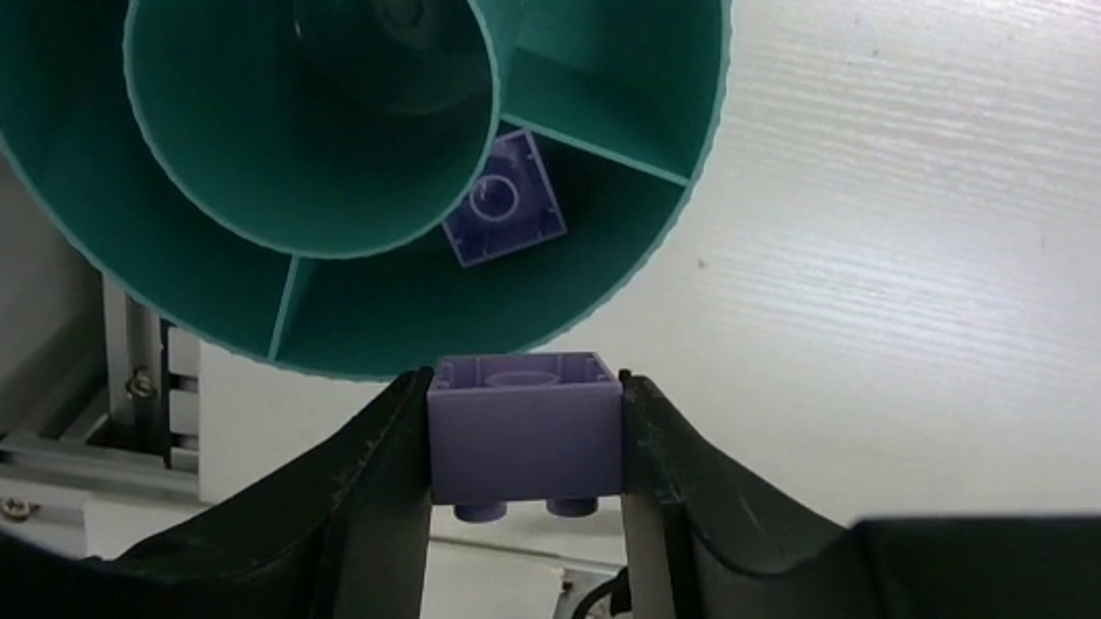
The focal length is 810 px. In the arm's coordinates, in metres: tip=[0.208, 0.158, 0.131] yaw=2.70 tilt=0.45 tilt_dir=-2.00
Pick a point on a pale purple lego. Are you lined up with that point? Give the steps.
Pale purple lego: at (522, 425)
Spot straight below the gripper: (527, 393)
Gap right in the image ≈ 0.000 m
Gap up in the image ≈ 0.004 m
Image right, in the arm's axes = (cos(yaw), sin(yaw)) = (cos(2.70), sin(2.70)) = (-0.904, 0.427)
Image up, in the arm's axes = (-sin(yaw), cos(yaw)) = (-0.427, -0.904)
Move = gap right · image right + gap up · image up = 0.000 · (-0.904, 0.427) + 0.004 · (-0.427, -0.904) = (-0.002, -0.004) m
Goal = tip + move = (0.208, 0.158) + (-0.002, -0.004) = (0.206, 0.154) m
Length of the move = √((-0.002)² + (-0.004)²) = 0.004 m
Lined up (within 0.02 m)? 0.004 < 0.02, so yes
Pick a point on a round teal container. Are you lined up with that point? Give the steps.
Round teal container: at (259, 23)
Spot straight below the gripper: (527, 393)
Gap right in the image ≈ -0.063 m
Gap up in the image ≈ 0.060 m
Image right, in the arm's axes = (cos(yaw), sin(yaw)) = (cos(2.70), sin(2.70)) = (-0.904, 0.427)
Image up, in the arm's axes = (-sin(yaw), cos(yaw)) = (-0.427, -0.904)
Move = gap right · image right + gap up · image up = -0.063 · (-0.904, 0.427) + 0.060 · (-0.427, -0.904) = (0.031, -0.081) m
Goal = tip + move = (0.208, 0.158) + (0.031, -0.081) = (0.239, 0.077) m
Length of the move = √(0.031² + (-0.081)²) = 0.087 m
Lined up (within 0.02 m)? 0.087 ≥ 0.02, so no
